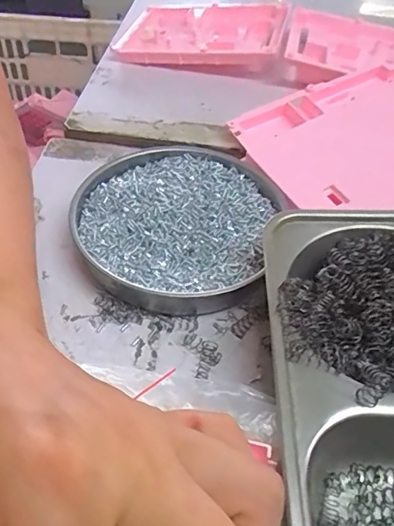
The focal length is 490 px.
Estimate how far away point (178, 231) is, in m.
0.317
